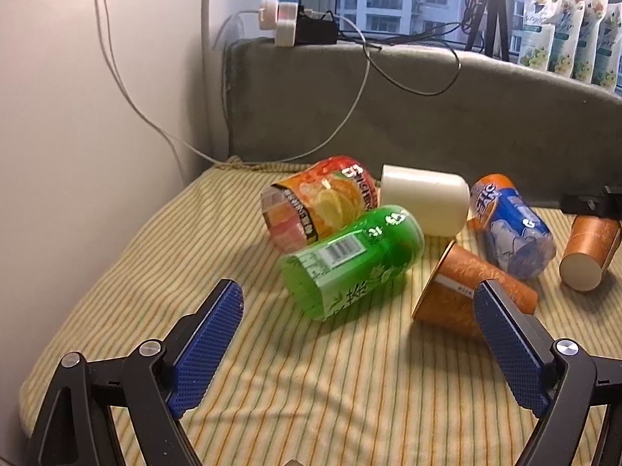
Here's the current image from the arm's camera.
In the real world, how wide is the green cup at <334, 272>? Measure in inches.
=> 2.1 in
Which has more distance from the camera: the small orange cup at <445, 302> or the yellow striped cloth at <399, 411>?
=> the small orange cup
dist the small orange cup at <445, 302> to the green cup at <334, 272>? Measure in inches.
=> 3.2 in
